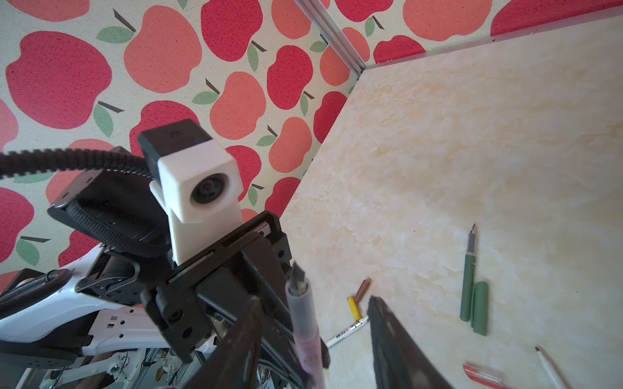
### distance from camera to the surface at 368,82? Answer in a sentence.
That's 27.4 in.

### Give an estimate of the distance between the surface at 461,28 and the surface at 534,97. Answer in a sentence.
My estimate is 9.8 in.

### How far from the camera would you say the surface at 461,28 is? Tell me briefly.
About 19.1 in.

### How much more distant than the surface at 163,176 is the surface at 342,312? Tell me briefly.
Something like 12.5 in.

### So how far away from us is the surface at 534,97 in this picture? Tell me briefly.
Looks like 13.2 in.

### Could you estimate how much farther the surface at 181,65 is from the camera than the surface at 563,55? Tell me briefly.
Around 8.8 in deeper.

